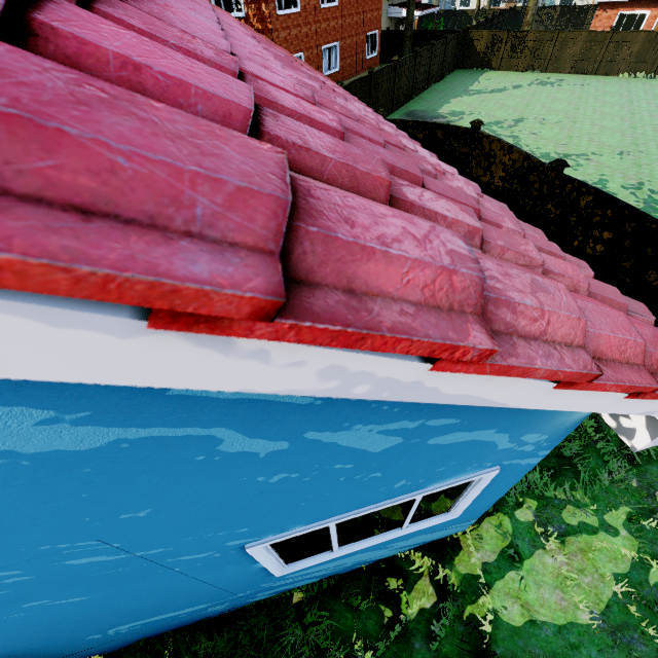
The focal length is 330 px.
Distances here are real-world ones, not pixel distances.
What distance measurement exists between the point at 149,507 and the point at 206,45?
1917 millimetres

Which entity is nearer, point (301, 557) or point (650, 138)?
point (301, 557)

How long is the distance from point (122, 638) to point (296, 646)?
1.96 meters

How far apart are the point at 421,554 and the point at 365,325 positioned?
17.4 feet

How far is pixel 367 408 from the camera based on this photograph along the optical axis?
136 centimetres

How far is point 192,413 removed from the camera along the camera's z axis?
3.52ft

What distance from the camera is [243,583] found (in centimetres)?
322

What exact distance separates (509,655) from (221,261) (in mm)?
5759

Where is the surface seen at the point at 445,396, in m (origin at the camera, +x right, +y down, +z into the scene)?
(0.28, 0.16, 0.79)

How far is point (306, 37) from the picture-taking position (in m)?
17.9

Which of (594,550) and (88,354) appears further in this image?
(594,550)

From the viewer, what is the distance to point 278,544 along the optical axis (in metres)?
2.62

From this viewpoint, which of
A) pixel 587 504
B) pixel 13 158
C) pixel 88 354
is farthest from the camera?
pixel 587 504

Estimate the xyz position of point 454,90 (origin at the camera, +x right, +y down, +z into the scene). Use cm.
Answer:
(852, -1611, 2227)

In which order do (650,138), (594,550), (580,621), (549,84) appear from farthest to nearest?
(549,84) → (650,138) → (594,550) → (580,621)

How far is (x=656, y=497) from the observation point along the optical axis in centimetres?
496

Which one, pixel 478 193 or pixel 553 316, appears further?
pixel 478 193

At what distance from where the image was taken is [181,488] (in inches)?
56.4

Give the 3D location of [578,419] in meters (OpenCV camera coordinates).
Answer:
(1.73, 0.63, 2.29)

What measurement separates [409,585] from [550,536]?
215cm

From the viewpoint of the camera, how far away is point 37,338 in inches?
15.4

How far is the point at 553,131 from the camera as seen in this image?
52.8 feet

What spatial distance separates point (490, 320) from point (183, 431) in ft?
3.35
